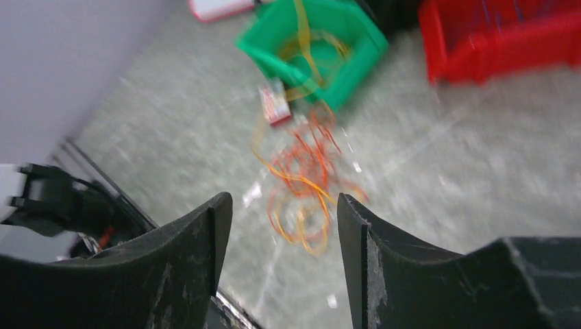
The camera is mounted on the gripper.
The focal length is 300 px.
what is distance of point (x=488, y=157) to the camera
32.3 centimeters
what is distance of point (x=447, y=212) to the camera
31.8 centimeters
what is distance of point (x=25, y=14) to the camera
55.4 centimeters
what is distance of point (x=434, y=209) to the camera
32.5 centimeters
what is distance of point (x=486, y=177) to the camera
31.6 centimeters
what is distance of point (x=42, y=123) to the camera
63.7 centimeters
